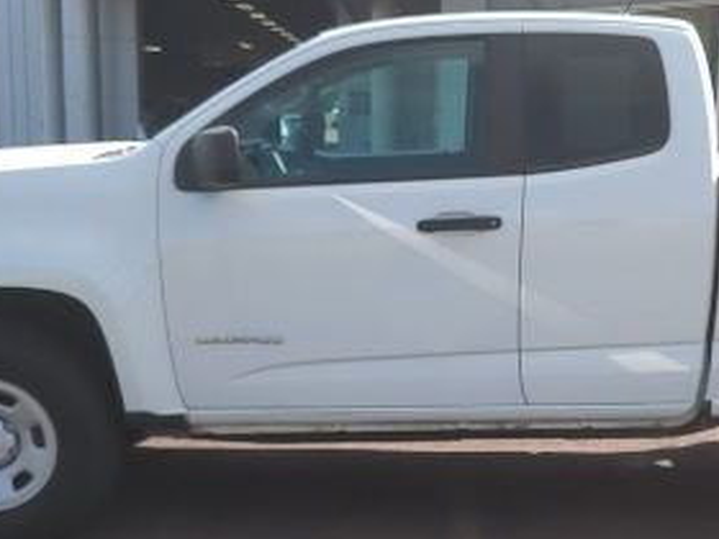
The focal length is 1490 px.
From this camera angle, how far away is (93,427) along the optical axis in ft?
18.7

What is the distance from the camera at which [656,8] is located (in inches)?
671

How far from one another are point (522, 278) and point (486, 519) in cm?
125

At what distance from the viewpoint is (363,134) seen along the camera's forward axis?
5.67 metres

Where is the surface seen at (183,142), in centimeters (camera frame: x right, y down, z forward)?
(-64, -46, 563)

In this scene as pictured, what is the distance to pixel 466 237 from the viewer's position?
5.55 m

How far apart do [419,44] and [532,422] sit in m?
1.50

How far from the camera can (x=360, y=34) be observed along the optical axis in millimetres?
5718

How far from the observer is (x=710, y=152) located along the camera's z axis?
558 cm

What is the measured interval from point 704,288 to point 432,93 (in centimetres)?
128

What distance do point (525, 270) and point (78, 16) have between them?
72.7ft

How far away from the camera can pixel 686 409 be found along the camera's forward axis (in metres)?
5.63

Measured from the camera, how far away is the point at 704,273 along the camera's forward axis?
5.52 metres

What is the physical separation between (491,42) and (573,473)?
2.29 metres

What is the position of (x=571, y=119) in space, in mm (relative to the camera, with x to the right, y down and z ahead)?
(806, -571, 5665)

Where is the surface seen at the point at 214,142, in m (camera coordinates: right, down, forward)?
(-0.51, -0.45, 5.47)

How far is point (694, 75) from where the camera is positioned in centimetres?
570

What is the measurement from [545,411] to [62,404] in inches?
71.6
